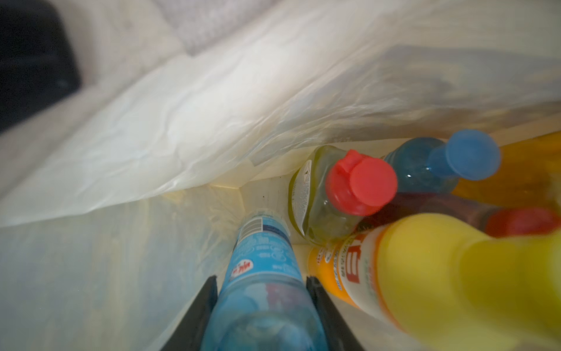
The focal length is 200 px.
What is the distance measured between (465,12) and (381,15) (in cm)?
3.2

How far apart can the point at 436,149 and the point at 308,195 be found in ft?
0.313

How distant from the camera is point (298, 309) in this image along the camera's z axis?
0.228ft

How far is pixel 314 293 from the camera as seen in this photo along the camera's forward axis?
0.266 feet

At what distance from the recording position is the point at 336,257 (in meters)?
0.152

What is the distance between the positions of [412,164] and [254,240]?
140 mm

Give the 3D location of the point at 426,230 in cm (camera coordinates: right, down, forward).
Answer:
(6.4, 2.3, 9.2)

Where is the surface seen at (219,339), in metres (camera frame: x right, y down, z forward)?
(-0.020, 0.049, 0.062)

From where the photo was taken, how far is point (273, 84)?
0.065 metres

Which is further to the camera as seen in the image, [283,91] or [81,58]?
[283,91]

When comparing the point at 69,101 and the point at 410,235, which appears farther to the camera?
the point at 410,235

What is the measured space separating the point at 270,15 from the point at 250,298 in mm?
81

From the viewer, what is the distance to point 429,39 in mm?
77

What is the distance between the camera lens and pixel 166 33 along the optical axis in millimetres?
41

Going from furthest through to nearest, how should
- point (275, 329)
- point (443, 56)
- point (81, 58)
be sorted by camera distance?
point (443, 56) > point (275, 329) > point (81, 58)

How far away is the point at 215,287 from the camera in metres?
0.083

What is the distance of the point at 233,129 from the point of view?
74 mm

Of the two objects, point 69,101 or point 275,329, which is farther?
point 275,329

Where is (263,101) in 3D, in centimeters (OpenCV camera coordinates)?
(-0.6, -2.4, 7.0)

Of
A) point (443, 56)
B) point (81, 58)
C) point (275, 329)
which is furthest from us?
point (443, 56)

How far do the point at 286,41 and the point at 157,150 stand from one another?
0.050 meters

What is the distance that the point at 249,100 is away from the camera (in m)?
0.065

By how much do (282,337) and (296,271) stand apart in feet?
0.091
